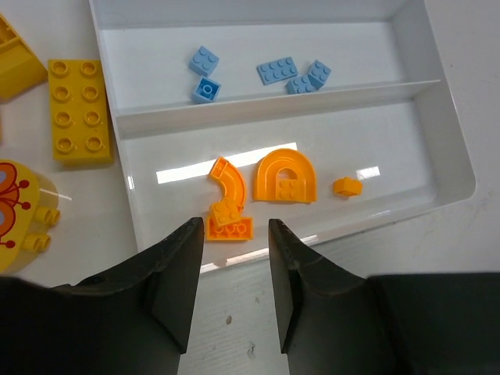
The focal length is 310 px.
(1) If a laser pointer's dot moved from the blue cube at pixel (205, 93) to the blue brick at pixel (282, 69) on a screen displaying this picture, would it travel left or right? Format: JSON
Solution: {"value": "right"}
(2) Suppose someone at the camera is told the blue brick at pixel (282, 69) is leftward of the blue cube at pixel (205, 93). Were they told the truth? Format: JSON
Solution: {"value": "no"}
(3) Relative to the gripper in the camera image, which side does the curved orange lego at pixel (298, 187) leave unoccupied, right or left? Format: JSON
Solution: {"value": "left"}
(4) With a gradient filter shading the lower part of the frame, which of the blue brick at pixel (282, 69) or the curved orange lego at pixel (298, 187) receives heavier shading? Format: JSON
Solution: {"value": "the curved orange lego"}
